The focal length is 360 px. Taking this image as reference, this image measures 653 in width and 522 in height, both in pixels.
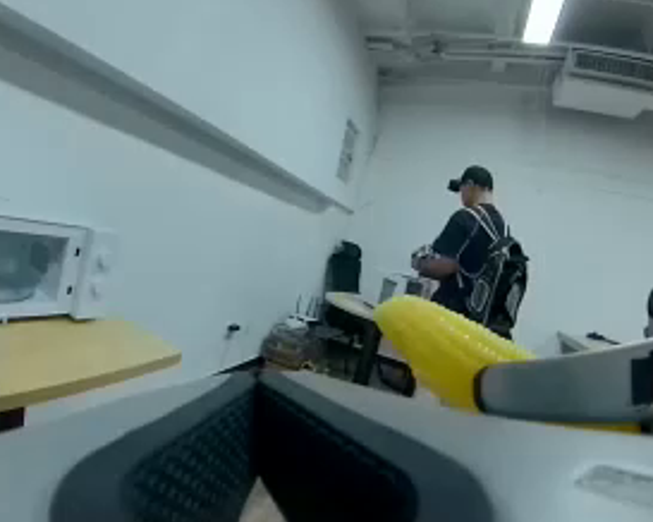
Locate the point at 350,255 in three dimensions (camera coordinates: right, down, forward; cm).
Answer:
(25.3, -6.0, 384.9)

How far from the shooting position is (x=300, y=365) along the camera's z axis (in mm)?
2775

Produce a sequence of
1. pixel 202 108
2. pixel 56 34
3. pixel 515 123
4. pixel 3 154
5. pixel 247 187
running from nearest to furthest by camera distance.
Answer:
pixel 56 34, pixel 3 154, pixel 202 108, pixel 247 187, pixel 515 123

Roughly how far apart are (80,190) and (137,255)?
1.391 feet

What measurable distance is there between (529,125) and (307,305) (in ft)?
10.018

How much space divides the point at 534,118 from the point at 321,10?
2.718 meters

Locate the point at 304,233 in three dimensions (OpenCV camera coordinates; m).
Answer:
(-0.183, -0.238, 3.160)

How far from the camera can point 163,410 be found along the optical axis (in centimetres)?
8.2

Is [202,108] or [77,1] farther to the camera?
[202,108]

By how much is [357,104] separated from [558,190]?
2300 millimetres

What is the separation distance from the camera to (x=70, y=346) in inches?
27.33

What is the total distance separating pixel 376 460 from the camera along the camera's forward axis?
0.239 feet

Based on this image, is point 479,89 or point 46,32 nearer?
point 46,32

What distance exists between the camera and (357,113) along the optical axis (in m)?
3.424

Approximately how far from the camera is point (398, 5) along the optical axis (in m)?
2.718

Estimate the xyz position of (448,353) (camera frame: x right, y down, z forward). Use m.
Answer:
(0.062, 0.047, 0.185)

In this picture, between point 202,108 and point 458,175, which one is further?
point 458,175

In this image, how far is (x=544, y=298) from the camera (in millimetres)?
3593

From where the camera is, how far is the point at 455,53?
10.602 ft

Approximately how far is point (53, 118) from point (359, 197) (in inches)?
134.39

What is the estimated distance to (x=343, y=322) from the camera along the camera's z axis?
365.6cm

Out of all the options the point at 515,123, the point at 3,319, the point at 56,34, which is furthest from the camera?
the point at 515,123

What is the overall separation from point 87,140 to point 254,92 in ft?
3.131
